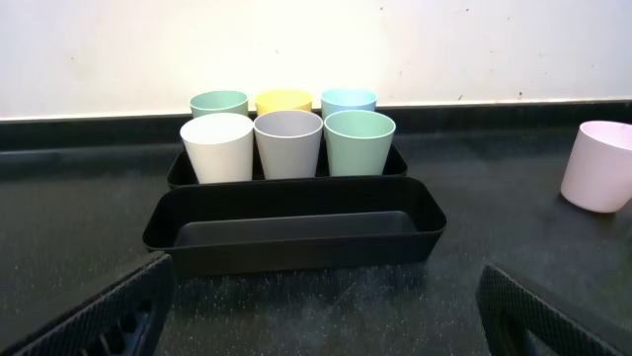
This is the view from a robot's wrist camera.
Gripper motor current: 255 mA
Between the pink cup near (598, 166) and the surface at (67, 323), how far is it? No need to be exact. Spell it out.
forty-six centimetres
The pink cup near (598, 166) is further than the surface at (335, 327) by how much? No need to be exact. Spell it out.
nine centimetres
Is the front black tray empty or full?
Empty
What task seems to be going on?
Sorting cups into trays
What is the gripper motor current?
The gripper motor current is 255 mA.
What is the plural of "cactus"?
The plural of "cactus" is "cacti" or "cactuses".
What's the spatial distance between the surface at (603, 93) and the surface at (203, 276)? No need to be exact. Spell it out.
seventy-four centimetres
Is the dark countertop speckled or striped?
Speckled
